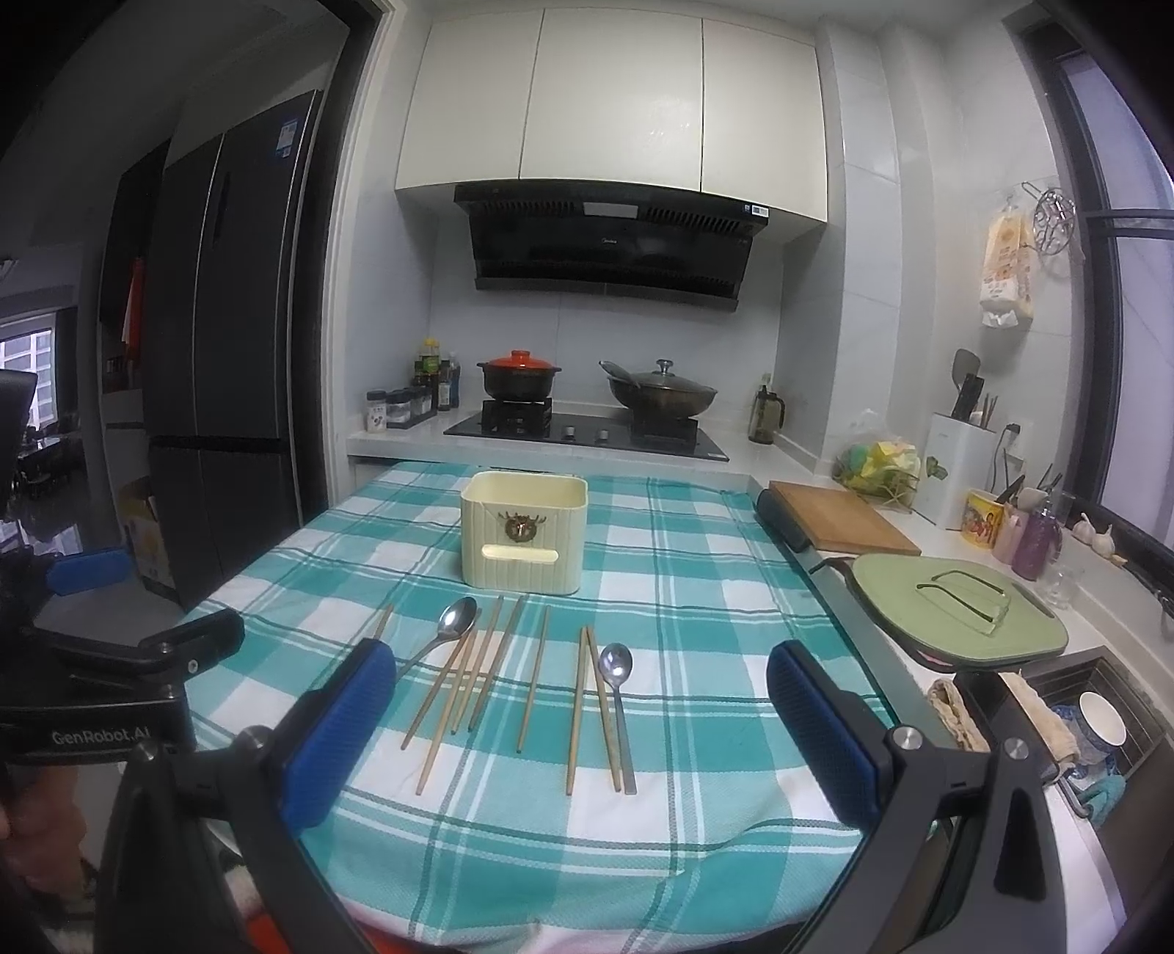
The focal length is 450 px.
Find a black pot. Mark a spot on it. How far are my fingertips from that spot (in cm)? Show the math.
Where the fingertips would meet: pixel (582, 632), depth ≈ 12.9 cm
Black pot: pixel (519, 376), depth ≈ 120.7 cm
Ahead = object depth - fingertip depth = 120.7 - 12.9 = 107.8 cm
Right of the fingertips ≈ -16.4 cm
Down from the fingertips ≈ -40.2 cm
Total distance = √(ahead² + right² + down²) = √(107.8² + (-16.4)² + (-40.2)²) = 116.2 cm
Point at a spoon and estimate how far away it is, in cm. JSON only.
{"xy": [617, 657], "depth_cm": 44.6}
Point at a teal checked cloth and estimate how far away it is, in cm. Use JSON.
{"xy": [731, 842], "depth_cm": 25.0}
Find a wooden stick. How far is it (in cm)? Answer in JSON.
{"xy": [548, 607], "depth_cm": 55.4}
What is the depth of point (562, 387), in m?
1.546
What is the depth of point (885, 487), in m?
0.881
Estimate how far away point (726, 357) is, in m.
1.450
